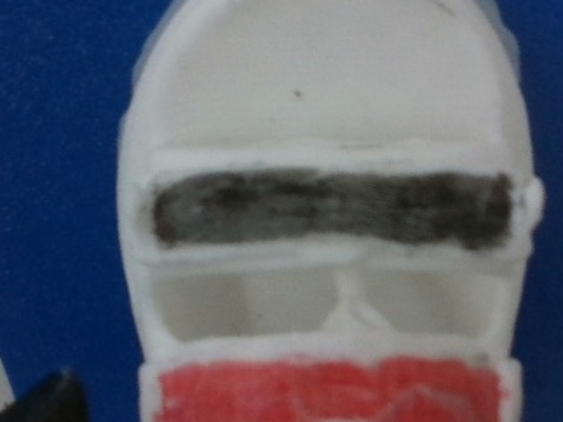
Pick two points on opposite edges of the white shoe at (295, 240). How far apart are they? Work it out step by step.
Actual span ≈ 5.1 cm
Edges: (121, 240), (530, 240)
Span in pixels = 530 − 121 = 409 px
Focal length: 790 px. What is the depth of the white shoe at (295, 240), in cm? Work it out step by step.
Depth = focal length × actual span ÷ span in pixels = 790 × 5.1 ÷ 409 = 9.9 cm
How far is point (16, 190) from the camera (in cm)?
12.1
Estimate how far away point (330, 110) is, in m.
0.097
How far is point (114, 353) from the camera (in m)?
0.130
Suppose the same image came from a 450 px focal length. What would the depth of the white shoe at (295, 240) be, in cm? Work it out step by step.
Depth = focal length × actual span ÷ span in pixels = 450 × 5.1 ÷ 409 = 5.6 cm
